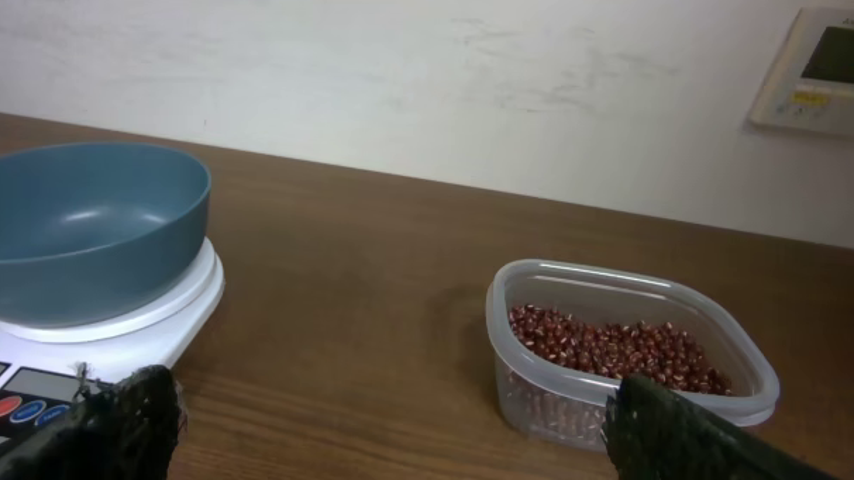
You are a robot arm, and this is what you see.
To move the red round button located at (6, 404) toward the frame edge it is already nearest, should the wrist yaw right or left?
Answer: Right.
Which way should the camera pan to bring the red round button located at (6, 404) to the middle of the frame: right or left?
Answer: Left.
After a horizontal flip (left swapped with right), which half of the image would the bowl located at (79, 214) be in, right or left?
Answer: Right.
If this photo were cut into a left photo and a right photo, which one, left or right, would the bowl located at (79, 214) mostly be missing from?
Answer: Right.
